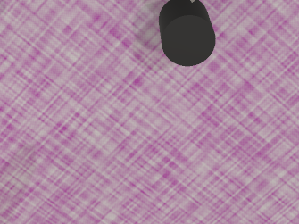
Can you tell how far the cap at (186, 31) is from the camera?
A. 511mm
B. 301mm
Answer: B
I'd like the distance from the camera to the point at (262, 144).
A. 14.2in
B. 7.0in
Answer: A
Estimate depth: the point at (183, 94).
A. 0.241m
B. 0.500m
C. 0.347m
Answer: C
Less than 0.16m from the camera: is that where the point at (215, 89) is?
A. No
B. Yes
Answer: A
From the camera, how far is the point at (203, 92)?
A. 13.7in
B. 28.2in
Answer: A
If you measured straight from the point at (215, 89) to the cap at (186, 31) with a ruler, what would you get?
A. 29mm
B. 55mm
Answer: B
